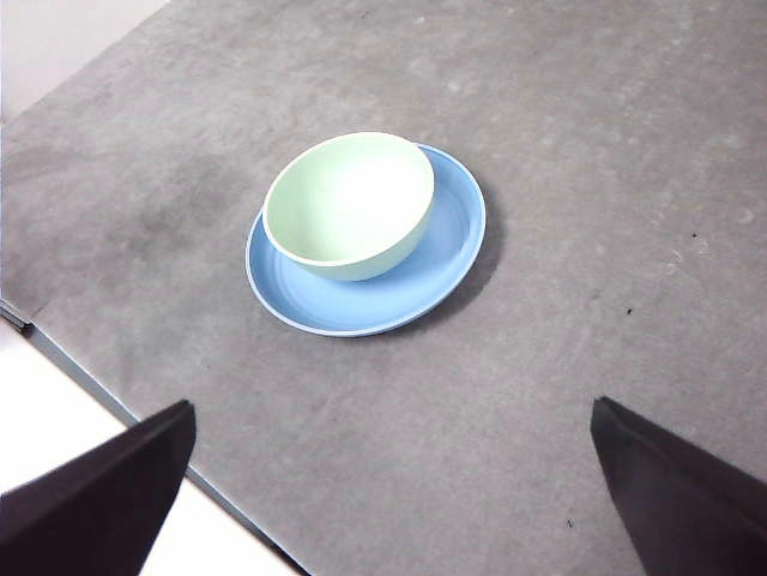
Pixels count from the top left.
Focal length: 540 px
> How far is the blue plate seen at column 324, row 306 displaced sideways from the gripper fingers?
Taken left-right from the claw, the blue plate seen at column 324, row 306 is located 5.4 cm left.
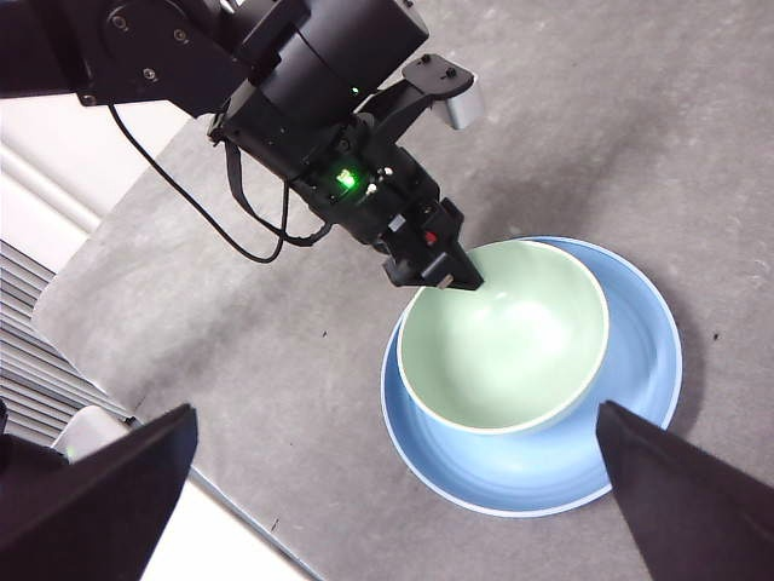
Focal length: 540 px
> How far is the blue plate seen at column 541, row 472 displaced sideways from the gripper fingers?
Taken left-right from the claw, the blue plate seen at column 541, row 472 is located 8.8 cm right.
